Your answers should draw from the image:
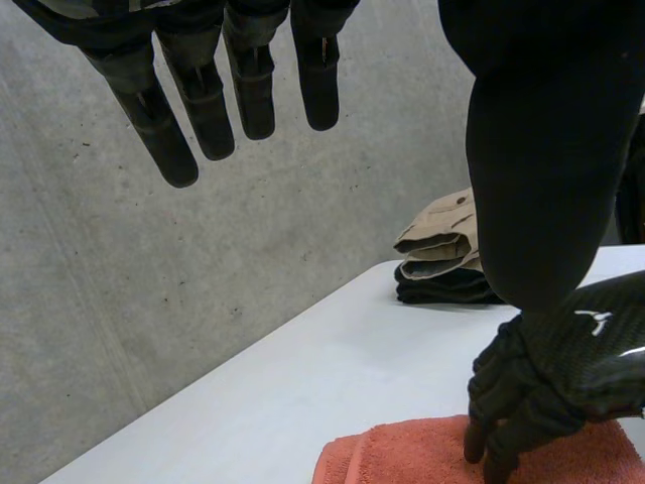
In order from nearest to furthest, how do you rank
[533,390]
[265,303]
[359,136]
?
[533,390], [265,303], [359,136]

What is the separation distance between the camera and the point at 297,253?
2.842 feet

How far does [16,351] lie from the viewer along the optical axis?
0.528 meters

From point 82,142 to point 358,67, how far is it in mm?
716

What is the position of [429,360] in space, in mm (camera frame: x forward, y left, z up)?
(510, -137, -149)

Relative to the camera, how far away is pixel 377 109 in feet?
3.573

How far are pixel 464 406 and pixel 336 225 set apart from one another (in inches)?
23.48

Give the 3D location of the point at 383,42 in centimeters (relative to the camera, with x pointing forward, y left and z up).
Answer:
(112.8, -17.2, 58.1)

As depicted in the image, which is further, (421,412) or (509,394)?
(421,412)

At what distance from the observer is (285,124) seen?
86.8 centimetres

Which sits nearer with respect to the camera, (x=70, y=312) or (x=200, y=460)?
(x=200, y=460)

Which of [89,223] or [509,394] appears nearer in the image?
[509,394]

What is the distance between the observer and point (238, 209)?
77.3 cm

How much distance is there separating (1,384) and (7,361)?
0.097ft

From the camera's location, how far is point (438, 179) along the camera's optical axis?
50.37 inches

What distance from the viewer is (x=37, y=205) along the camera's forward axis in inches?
21.85

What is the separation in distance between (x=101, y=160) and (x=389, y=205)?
2.351 feet

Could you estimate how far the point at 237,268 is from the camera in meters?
0.765

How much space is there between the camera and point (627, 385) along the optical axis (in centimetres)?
18.9

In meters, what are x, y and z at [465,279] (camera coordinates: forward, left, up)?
(0.606, -0.217, -0.053)

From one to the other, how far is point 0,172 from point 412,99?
104.0cm

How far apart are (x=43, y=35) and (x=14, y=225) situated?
0.282 meters

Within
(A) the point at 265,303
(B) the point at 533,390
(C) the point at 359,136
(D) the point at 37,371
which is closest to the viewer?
(B) the point at 533,390
